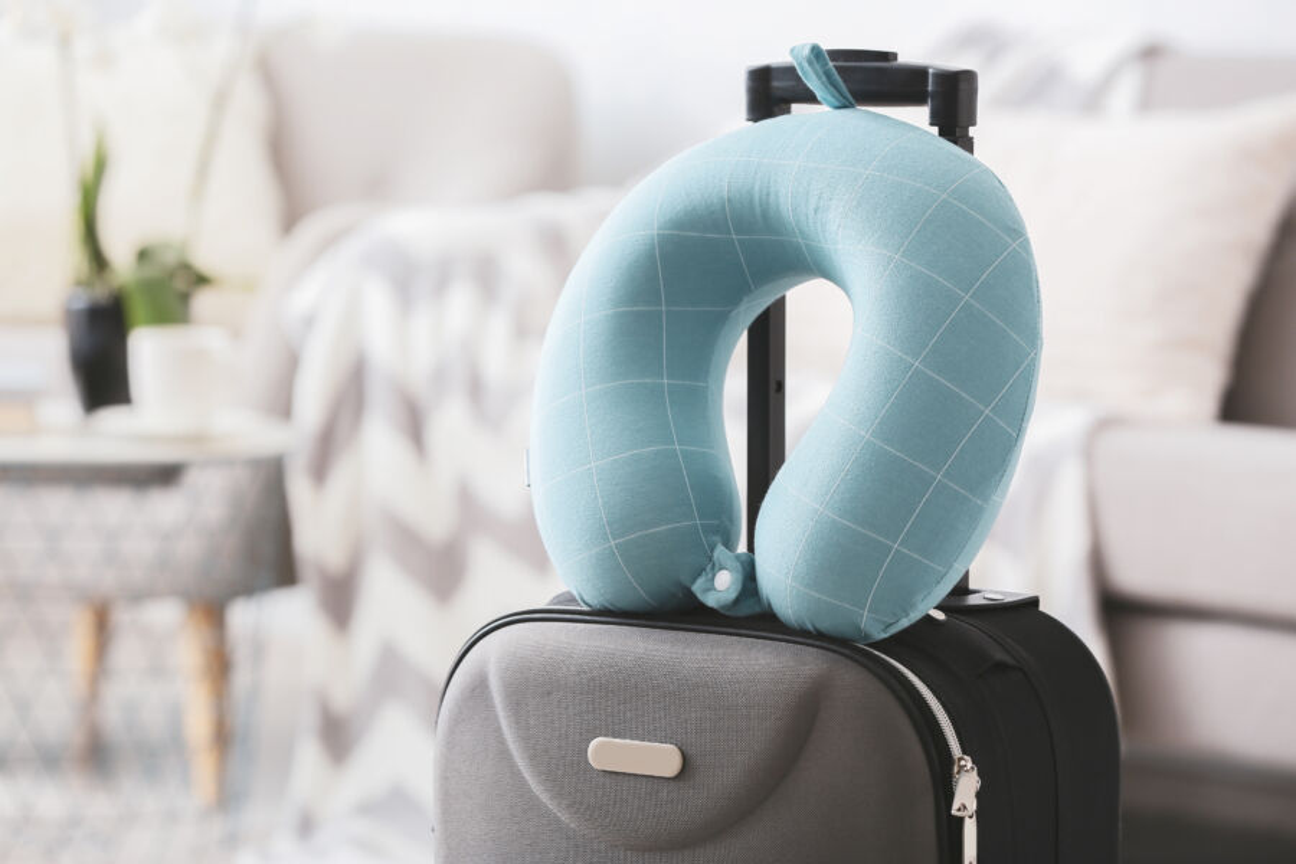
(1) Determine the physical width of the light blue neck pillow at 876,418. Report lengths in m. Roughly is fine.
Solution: 0.3 meters
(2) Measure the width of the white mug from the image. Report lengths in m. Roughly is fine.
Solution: 0.1 meters
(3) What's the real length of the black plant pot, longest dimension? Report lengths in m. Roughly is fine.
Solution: 0.1 meters
